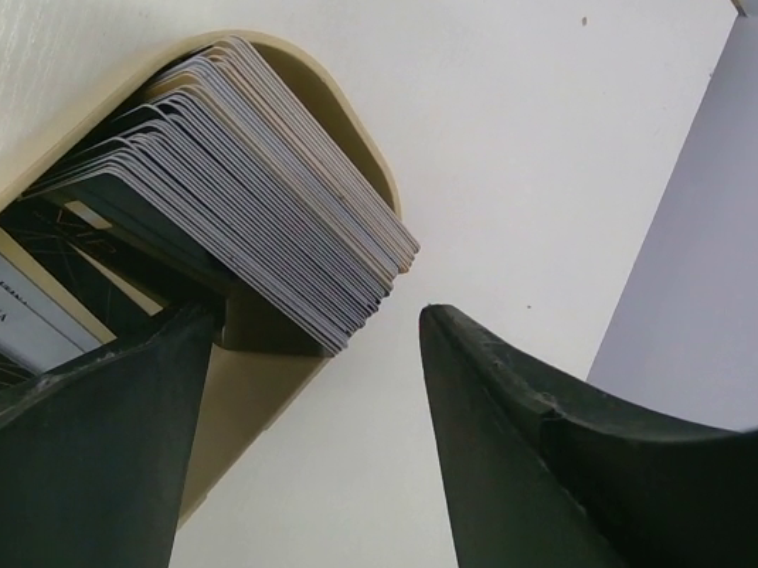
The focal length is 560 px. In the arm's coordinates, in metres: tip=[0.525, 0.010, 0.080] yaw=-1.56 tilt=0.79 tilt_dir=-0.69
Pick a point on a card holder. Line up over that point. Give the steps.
Card holder: at (252, 378)
Going straight down, the gripper lands at: (310, 303)
Error right in the picture ≈ -0.006 m
Error up in the picture ≈ -0.032 m
Picture right, in the arm's axes = (cos(yaw), sin(yaw)) = (cos(-1.56), sin(-1.56)) = (0.011, -1.000)
Picture up, in the arm's axes = (-sin(yaw), cos(yaw)) = (1.000, 0.011)
Move = error right × picture right + error up × picture up = -0.006 × (0.011, -1.000) + (-0.032) × (1.000, 0.011) = (-0.032, 0.006) m
Goal = tip + move = (0.525, 0.010) + (-0.032, 0.006) = (0.493, 0.016) m
Distance to move = √((-0.032)² + 0.006²) = 0.033 m
Lined up before moving (within 0.02 m)? 0.033 ≥ 0.02, so no
